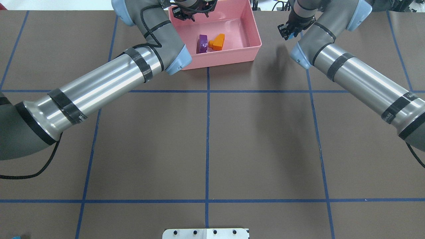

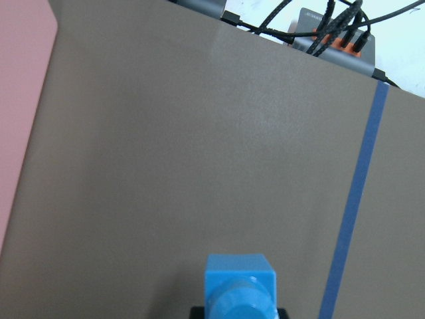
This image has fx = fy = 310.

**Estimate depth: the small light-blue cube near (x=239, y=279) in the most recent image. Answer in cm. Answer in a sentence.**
I'd estimate 13 centimeters.

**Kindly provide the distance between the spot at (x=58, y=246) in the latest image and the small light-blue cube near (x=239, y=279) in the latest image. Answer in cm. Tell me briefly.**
Somewhere around 13 centimeters.

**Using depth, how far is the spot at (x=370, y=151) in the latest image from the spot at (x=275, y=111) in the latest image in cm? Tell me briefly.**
8 centimeters or so.

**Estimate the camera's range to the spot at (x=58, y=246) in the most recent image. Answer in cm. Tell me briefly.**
Depth: 20 centimeters.

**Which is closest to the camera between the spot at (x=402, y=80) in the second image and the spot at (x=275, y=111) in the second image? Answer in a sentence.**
I'd say the spot at (x=275, y=111) in the second image.

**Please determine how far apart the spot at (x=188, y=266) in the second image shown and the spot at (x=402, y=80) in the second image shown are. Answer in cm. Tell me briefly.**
About 34 centimeters.

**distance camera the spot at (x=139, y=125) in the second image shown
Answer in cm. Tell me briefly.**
Estimated at 22 centimeters.

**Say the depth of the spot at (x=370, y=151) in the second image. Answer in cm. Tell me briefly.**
24 centimeters from the camera.

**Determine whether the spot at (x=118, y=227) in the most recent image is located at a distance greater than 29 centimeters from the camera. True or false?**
false

